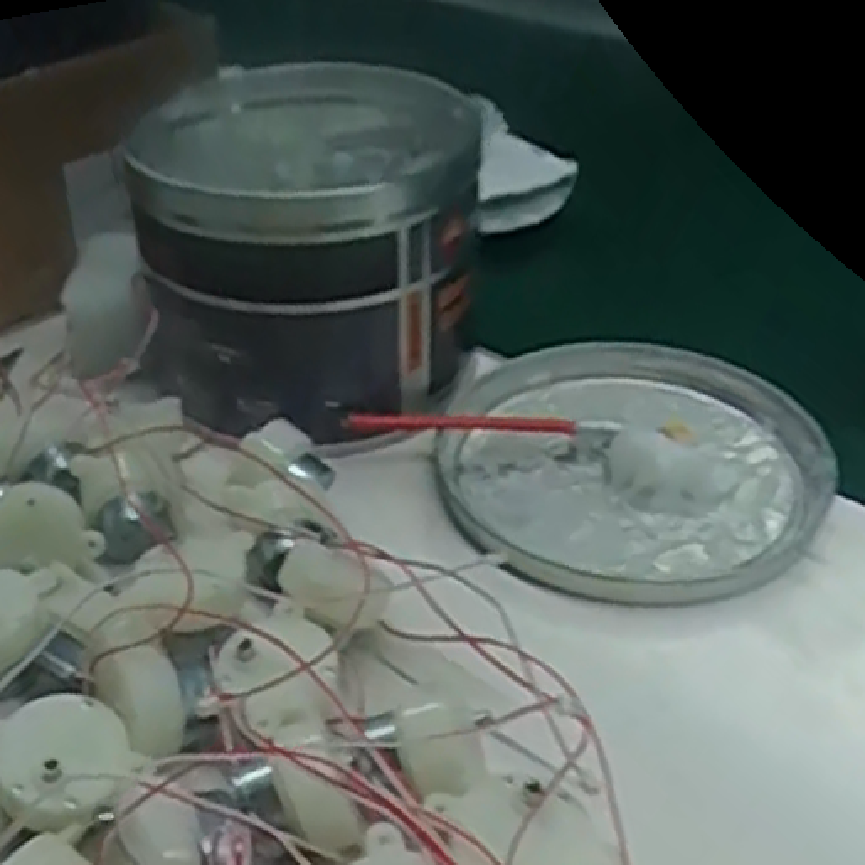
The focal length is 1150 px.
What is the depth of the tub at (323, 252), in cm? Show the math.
Opposite edges: (318, 63), (318, 442)
Actual size ≈ 14.8 cm
Size in the image = 442 − 63 = 379 px
Depth = focal length × actual size / size in the image = 1150 × 14.8 / 379 = 44.9 cm
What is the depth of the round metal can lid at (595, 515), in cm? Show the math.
Opposite edges: (434, 472), (839, 472)
Actual size ≈ 14.4 cm
Size in the image = 839 − 434 = 405 px
Depth = focal length × actual size / size in the image = 1150 × 14.4 / 405 = 40.9 cm
